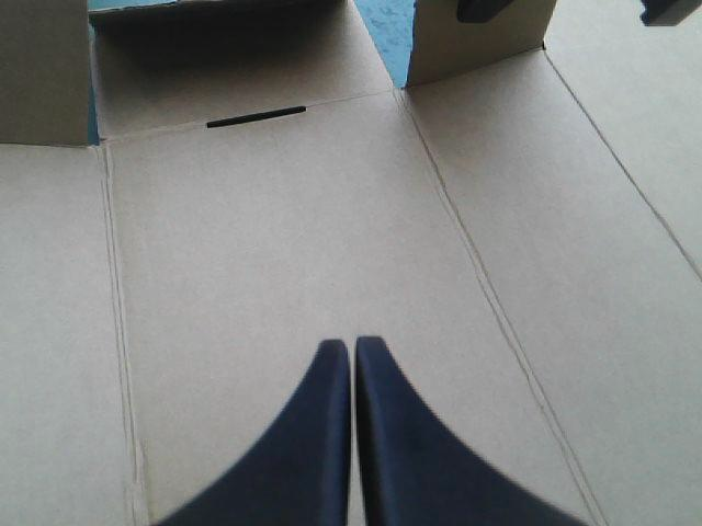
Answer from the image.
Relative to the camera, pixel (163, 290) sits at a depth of 287 mm.
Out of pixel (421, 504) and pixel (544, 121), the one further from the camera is pixel (544, 121).
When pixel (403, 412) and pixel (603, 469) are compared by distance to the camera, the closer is pixel (403, 412).
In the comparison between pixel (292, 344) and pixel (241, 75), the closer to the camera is pixel (292, 344).
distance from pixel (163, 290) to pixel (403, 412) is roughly 228 mm
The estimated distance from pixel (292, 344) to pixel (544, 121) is 233 mm.
